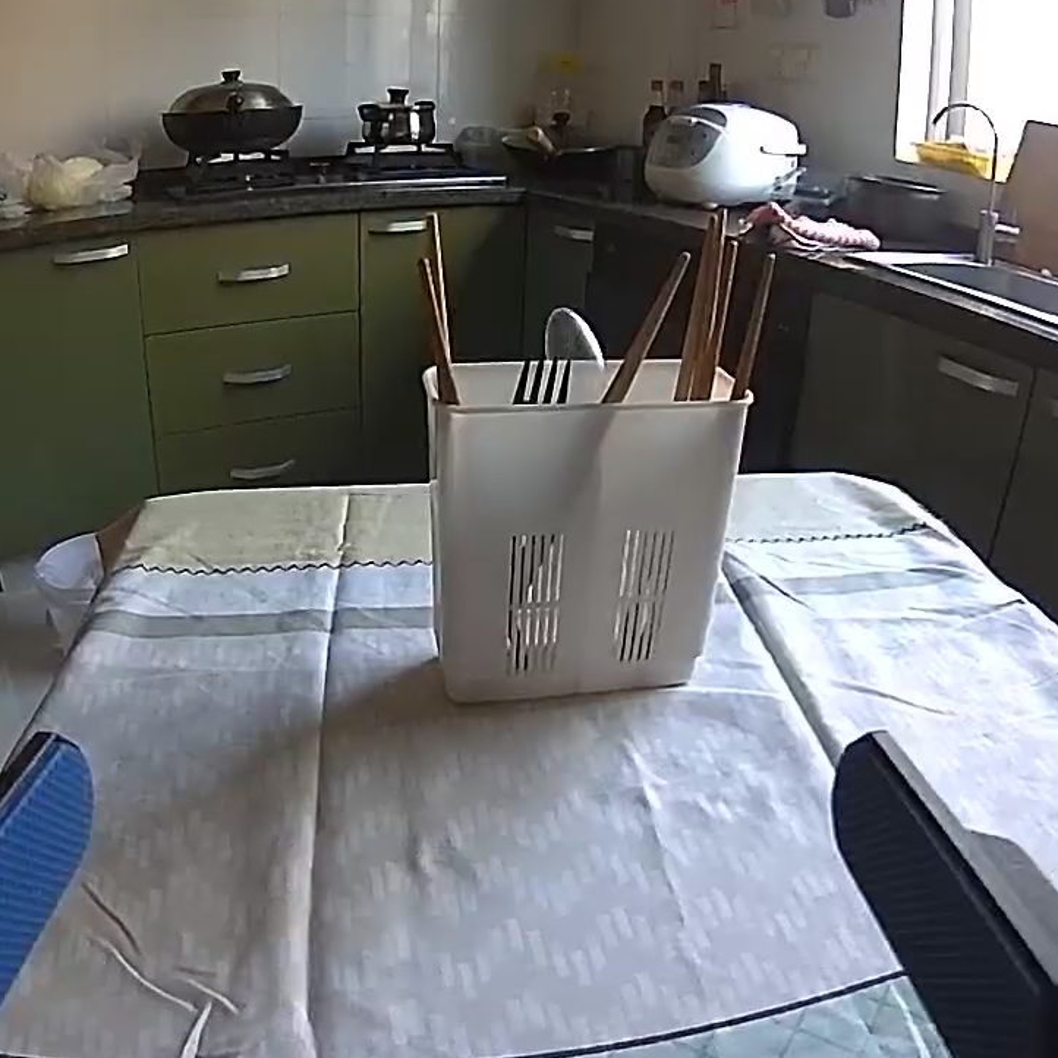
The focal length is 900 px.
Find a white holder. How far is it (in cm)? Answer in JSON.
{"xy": [589, 535], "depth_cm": 40.5}
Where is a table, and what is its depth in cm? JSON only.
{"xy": [411, 899], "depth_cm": 32.8}
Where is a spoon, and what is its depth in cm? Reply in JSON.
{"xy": [575, 345], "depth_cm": 43.0}
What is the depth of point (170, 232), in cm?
167.2
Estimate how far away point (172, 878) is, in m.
0.33
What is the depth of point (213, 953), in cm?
29.8
